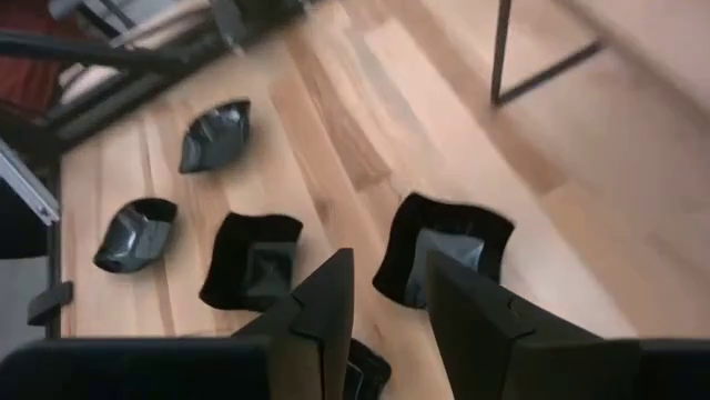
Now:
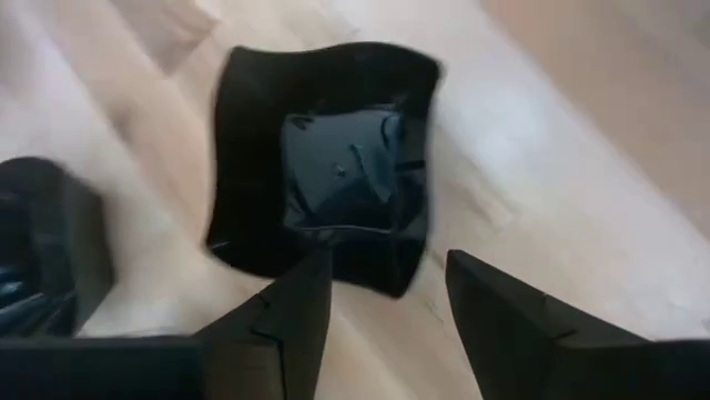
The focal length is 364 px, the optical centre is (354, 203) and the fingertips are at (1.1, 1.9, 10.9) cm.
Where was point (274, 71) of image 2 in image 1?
[427, 208]
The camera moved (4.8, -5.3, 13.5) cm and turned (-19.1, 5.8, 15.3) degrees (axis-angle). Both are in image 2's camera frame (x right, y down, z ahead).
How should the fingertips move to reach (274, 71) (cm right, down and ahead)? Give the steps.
Match in image 1: (427, 208)
Lens distortion: small
Corrected for the turn = (427, 208) rotated by (19.1, -5.8, -15.3) degrees = (375, 69)
Disparity in x = 375 - 274 = 101 px
Pixels from centre = 375 - 354 = 21 px
Depth = (focal length · move right - pixels from centre · move ahead) / disparity = (364 · 4.8 - 21 · 13.5) / 101 = (1747.2 - 283.5) / 101 = 1463.7 / 101 = 14.5 cm
Right of the camera = (x - centre x) · depth / focal length = (274 - 354) · 14.5 / 364 = -3.2 cm
Down from the camera = (y - centre y) · depth / focal length = (71 - 203) · 14.5 / 364 = -5.3 cm
Offset = (right, down, depth) - fingertips = (-3.2, -5.3, 14.5) - (1.1, 1.9, 10.9) = (-4.3, -7.2, 3.6) cm
Would the fingertips close on that exact spot? no
